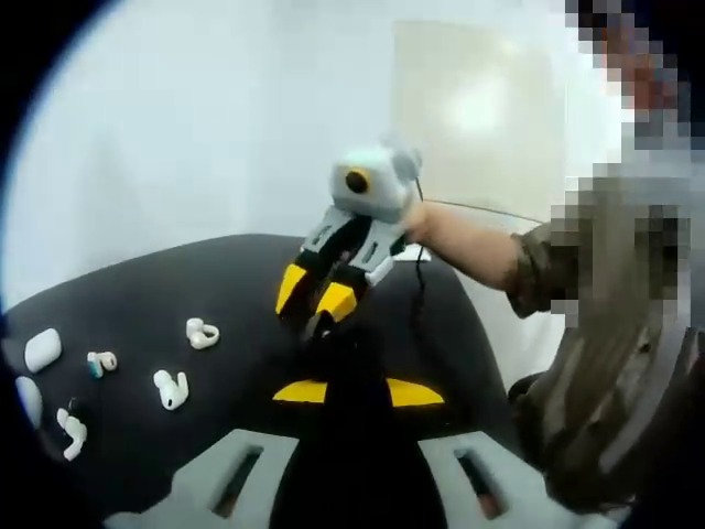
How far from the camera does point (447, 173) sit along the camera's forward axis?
596 millimetres

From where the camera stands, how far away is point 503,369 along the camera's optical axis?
2.254ft

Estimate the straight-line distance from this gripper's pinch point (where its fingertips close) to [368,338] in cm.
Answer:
6.1

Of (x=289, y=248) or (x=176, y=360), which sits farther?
(x=289, y=248)

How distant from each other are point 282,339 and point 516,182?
72.7 centimetres

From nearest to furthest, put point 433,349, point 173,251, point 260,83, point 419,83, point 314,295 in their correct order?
point 433,349, point 314,295, point 173,251, point 419,83, point 260,83

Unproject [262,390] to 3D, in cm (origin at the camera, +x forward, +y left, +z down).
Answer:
(11.5, 5.6, 7.0)

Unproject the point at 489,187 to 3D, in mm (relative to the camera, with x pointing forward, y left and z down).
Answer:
(578, -382, -243)

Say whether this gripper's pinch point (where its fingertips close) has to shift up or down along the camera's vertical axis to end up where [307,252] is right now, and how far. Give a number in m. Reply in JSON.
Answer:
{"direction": "up", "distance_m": 0.068}

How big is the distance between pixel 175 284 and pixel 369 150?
0.299 m

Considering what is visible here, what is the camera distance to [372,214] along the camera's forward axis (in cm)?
22.6

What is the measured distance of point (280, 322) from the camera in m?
0.198

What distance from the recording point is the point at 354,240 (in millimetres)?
246

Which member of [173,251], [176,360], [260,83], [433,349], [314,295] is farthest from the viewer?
[260,83]

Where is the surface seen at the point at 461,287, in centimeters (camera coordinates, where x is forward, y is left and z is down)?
(33.5, -15.6, 2.5)

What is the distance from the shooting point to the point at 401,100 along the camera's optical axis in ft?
1.826

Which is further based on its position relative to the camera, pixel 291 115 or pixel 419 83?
pixel 291 115

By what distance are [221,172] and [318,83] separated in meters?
0.441

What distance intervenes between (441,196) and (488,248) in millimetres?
397

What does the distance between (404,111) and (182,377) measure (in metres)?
0.751

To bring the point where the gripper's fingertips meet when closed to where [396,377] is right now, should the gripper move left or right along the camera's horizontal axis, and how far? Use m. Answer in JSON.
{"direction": "right", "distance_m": 0.026}

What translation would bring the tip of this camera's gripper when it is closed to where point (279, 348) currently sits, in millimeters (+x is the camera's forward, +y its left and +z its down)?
(34, 57, 7)

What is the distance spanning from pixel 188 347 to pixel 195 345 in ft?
0.035

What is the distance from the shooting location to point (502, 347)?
2.194 feet

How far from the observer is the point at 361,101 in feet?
1.917

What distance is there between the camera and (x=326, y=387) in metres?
0.094

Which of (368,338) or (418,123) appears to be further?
(418,123)
